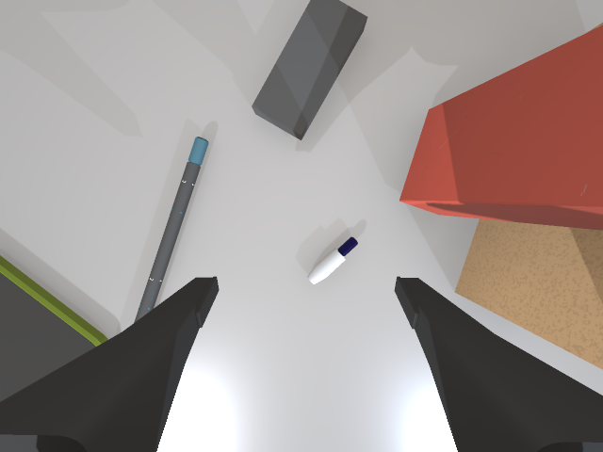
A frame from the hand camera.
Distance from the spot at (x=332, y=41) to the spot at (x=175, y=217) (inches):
4.7
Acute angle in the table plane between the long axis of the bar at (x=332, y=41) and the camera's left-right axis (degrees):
60
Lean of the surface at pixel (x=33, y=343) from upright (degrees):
90
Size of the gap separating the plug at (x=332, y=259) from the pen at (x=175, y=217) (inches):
2.9
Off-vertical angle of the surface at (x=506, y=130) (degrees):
13
